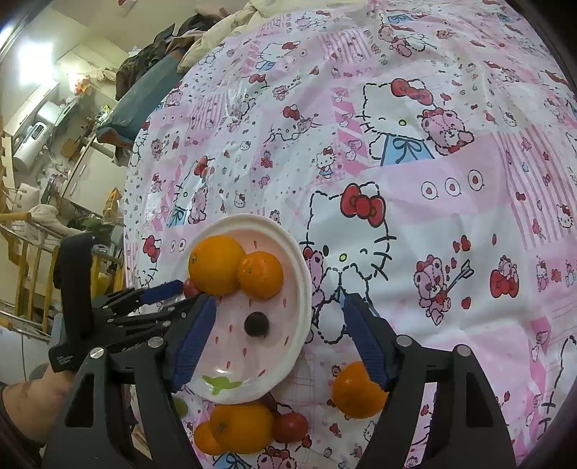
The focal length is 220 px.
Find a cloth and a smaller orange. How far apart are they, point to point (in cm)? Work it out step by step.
Cloth: at (437, 116), depth: about 15.1 cm
Smaller orange: at (259, 272), depth: about 18.9 cm
Offset across the image: about 22.7 cm
Depth offset = 18.9 - 15.1 = 3.8 cm
Total distance = sqrt(offset across the image^2 + depth offset^2) = sqrt(22.7^2 + 3.8^2) = 23.0 cm
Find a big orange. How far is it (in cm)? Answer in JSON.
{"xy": [357, 396], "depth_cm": 10.9}
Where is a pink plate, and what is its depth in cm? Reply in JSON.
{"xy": [239, 367], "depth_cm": 19.3}
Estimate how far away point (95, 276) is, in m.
1.190
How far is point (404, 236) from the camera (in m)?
0.147
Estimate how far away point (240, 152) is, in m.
0.284
